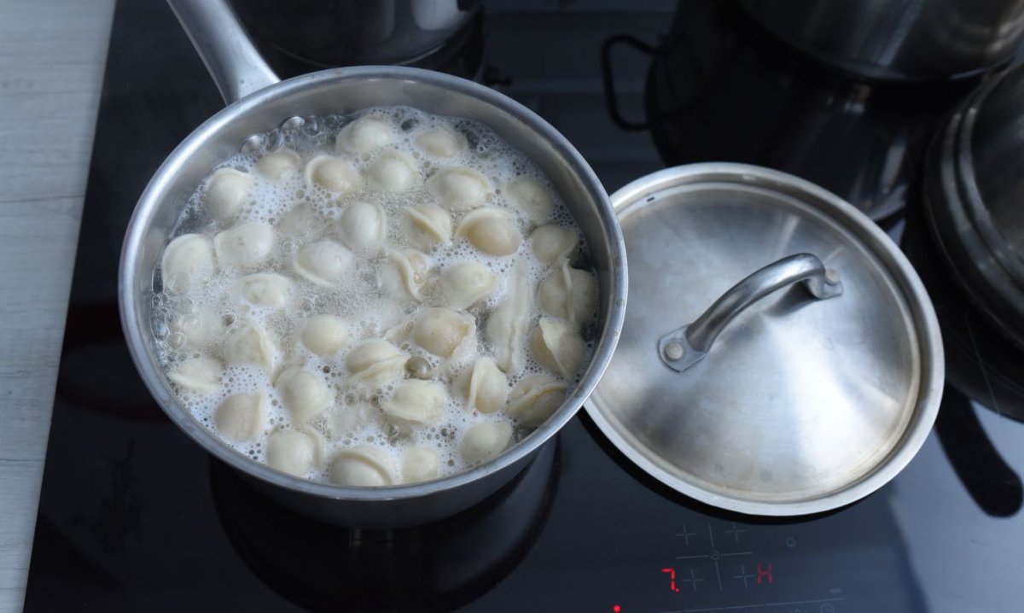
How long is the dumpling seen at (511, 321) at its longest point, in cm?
Best guess, 4.9 centimeters.

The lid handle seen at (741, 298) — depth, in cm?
I'd say 50.5 centimeters.

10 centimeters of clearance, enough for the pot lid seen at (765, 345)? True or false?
False

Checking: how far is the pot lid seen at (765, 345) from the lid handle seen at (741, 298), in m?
It comes to 0.050 meters.

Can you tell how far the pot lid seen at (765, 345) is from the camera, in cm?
The camera is 54.5 centimeters from the pot lid seen at (765, 345).

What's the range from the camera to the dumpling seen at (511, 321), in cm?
50.3 centimeters or so.

